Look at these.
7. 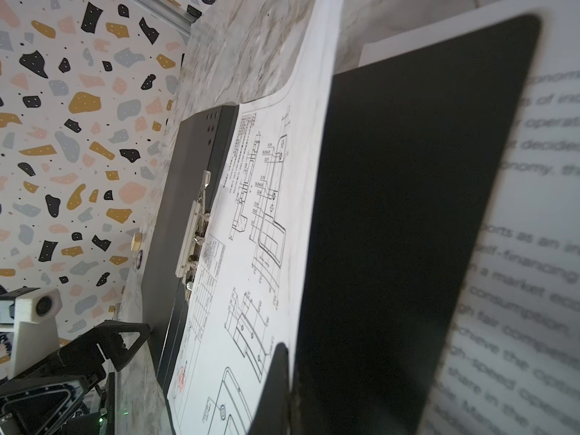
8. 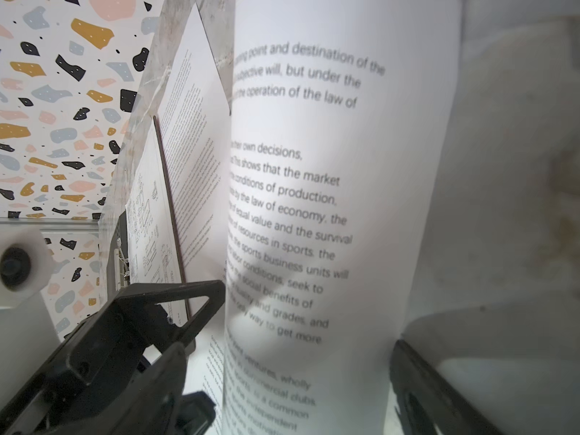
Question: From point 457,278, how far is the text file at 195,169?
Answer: 23.3 centimeters.

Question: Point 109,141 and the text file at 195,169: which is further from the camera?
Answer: Point 109,141.

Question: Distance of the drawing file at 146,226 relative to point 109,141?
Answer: 36.3 centimeters.

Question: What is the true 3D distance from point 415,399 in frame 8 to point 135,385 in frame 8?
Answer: 8.7 centimeters.

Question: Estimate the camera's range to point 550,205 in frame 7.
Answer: 6.8 centimeters.

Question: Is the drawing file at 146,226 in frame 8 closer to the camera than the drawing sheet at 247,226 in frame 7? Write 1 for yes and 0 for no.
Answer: 0

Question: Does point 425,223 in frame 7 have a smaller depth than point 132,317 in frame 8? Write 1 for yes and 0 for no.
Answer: 1

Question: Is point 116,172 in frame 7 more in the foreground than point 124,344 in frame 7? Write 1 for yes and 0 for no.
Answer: 0

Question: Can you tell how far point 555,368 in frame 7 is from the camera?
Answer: 6.2 centimeters.

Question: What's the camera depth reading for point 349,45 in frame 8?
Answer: 7.5 centimeters.

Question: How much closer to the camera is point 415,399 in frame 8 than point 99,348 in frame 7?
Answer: 25.7 centimeters.

